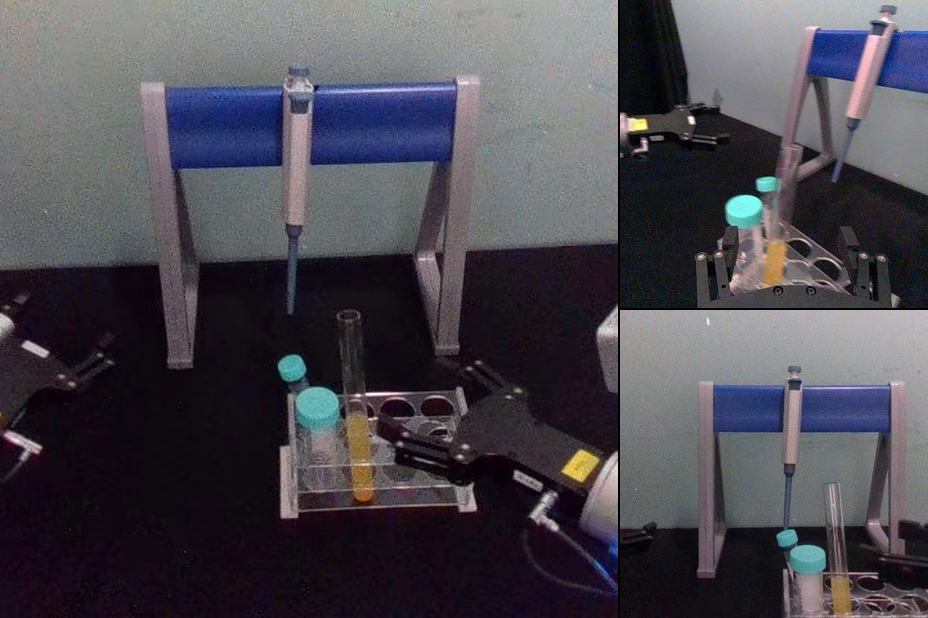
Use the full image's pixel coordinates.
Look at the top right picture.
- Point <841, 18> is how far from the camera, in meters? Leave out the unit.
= 0.467
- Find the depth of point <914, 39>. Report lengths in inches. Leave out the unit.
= 11.5
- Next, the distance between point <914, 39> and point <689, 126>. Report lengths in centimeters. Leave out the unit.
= 33.2
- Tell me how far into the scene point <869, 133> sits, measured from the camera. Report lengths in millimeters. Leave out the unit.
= 500
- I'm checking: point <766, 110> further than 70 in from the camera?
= no
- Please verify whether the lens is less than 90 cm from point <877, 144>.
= yes
